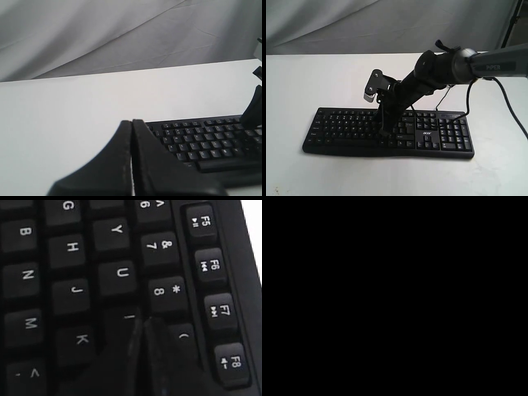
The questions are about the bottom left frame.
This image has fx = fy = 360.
With respect to the gripper, is the keyboard seen at column 63, row 210 located on the left or on the right? Reply in plain English.
=> Compared with the jaws, the keyboard seen at column 63, row 210 is off to the left.
Q: Based on the wrist camera image, which vertical direction must the end effector shift to point directly at the keyboard seen at column 63, row 210? Reply in plain English.
=> For pointing at the keyboard seen at column 63, row 210, the required shift in the wrist image is up.
